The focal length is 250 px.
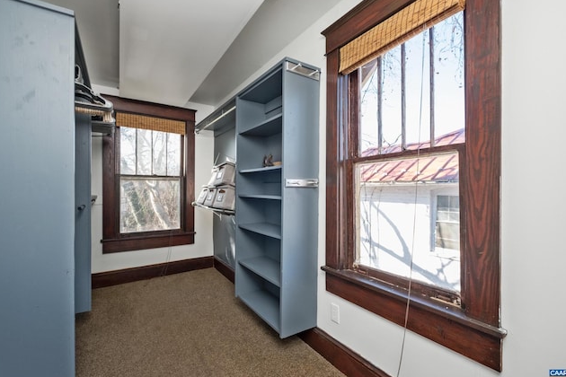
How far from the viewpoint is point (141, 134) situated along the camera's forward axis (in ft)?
11.1

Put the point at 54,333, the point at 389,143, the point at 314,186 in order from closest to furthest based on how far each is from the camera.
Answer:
the point at 54,333, the point at 389,143, the point at 314,186

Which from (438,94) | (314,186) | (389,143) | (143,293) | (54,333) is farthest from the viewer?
(143,293)

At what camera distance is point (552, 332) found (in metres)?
0.89

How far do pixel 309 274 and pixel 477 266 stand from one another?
107cm

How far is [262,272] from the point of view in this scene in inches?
81.7

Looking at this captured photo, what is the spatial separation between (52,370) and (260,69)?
2.81 meters

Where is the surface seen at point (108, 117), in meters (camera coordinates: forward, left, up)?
(2.02, 1.42, 0.58)

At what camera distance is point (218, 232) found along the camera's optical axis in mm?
3688

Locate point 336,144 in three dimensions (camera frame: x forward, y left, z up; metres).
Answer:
(1.74, -0.38, 0.31)

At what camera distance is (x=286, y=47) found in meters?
2.31

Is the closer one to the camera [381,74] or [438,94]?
[438,94]

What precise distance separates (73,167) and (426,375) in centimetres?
197

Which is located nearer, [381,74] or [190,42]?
[381,74]

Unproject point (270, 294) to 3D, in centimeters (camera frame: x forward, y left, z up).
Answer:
(241, 12, -104)

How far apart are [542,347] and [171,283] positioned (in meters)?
3.31

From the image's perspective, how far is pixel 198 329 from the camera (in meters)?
2.11

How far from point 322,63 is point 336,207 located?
1.11 m

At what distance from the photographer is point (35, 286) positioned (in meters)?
1.06

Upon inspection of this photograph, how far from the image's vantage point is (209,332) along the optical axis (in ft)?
6.79

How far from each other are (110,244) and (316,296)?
274 cm

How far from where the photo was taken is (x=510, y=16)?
39.5 inches

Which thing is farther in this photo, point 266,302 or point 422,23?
point 266,302
